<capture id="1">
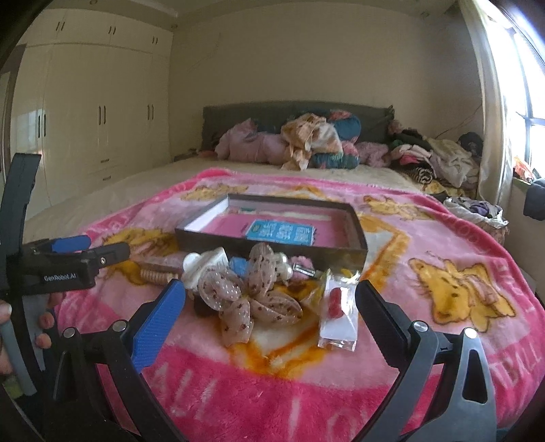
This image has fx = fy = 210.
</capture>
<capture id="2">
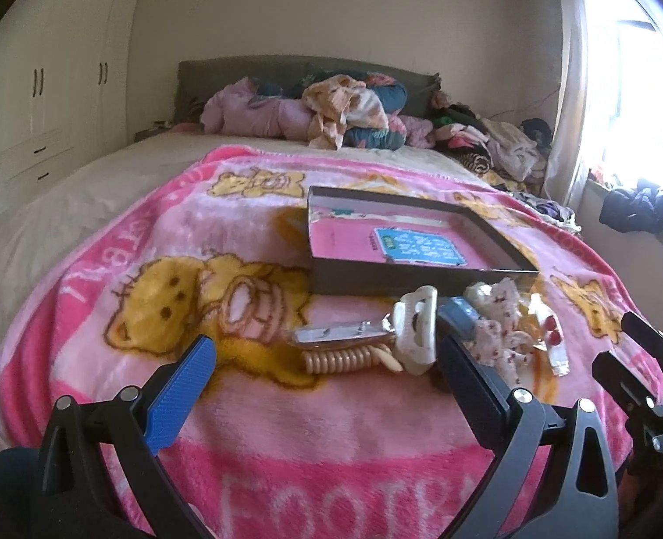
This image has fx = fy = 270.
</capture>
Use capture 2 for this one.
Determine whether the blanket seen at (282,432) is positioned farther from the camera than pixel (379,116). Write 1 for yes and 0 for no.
0

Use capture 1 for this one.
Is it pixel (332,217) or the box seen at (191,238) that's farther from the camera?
Pixel (332,217).

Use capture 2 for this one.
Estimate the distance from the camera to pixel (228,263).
11.2 inches.

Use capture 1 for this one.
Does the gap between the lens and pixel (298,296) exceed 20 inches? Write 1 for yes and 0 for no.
0

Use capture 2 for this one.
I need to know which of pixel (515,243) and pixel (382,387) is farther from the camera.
Pixel (515,243).

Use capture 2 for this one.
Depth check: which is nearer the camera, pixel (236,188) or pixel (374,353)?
Pixel (374,353).

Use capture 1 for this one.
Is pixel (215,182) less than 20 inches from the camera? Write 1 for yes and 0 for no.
0

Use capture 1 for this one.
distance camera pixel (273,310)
7.9 inches.

